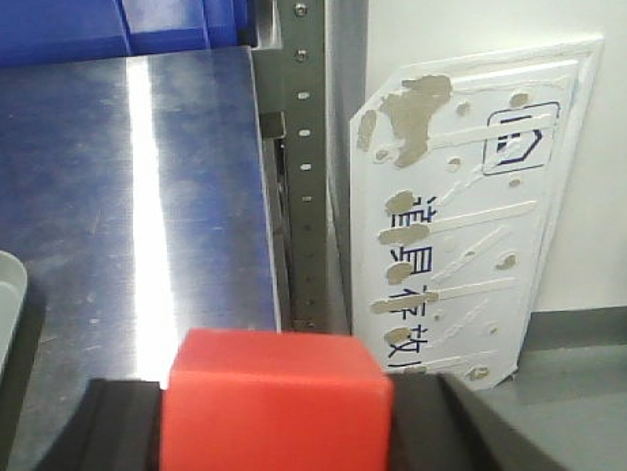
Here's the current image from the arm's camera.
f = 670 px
I need to know if the spot at pixel (239, 186) is closer than 30 in to the camera. Answer in JSON. -> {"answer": true}
Distance from camera to the spot at pixel (255, 302): does it exceed 30 in? Answer in JSON. -> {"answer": false}
Report the depth value at the red block @ (274, 432). Measure in inches. Answer in JSON. -> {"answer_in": 3.7}
Is the spot at pixel (456, 54) or is the spot at pixel (122, 211) the farther one from the camera? Answer in JSON. -> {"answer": "spot at pixel (456, 54)"}
